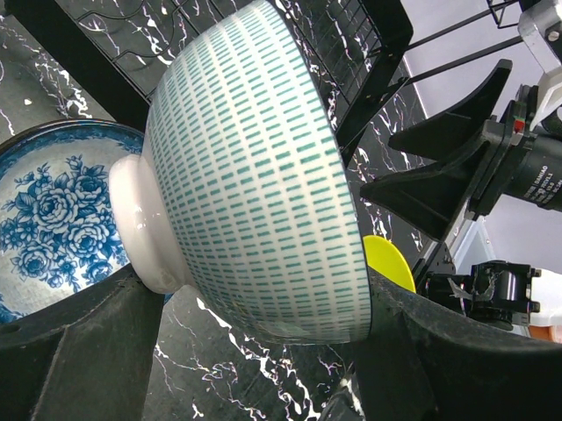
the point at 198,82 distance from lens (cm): 9.0
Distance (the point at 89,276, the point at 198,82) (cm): 18.8
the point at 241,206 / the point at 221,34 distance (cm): 4.5
